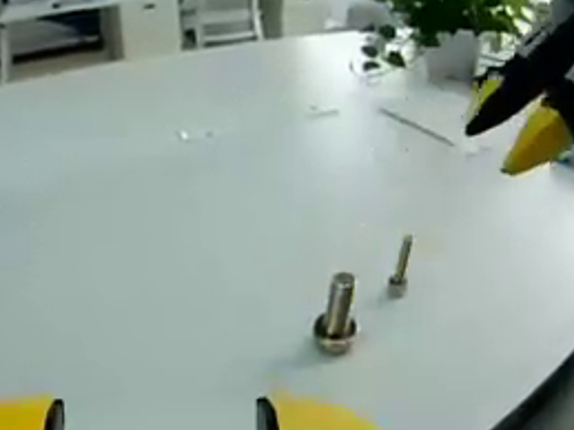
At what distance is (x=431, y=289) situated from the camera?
0.442m

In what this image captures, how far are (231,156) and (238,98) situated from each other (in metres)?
0.269

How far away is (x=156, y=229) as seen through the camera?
50.4 centimetres

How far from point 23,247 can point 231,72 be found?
75.3cm

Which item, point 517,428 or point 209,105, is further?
point 209,105

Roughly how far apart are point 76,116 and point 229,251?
0.529 m

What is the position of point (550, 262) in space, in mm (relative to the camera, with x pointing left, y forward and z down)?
(-312, 483, 55)

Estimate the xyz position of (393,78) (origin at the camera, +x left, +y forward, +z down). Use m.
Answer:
(-0.265, 1.071, -0.312)

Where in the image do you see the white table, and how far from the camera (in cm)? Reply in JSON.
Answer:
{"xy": [80, 231], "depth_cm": 49.0}

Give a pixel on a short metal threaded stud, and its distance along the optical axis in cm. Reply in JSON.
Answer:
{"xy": [337, 313], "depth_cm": 35.8}

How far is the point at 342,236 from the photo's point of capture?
1.677 feet

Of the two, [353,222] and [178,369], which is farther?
[353,222]

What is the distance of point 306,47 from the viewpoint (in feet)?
4.451

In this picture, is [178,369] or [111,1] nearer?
[178,369]

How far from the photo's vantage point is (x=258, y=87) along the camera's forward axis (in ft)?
3.234

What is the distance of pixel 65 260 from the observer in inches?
17.40

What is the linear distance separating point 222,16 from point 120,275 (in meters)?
3.207

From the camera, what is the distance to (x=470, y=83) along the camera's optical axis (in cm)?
108.2

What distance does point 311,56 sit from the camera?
125.2 centimetres
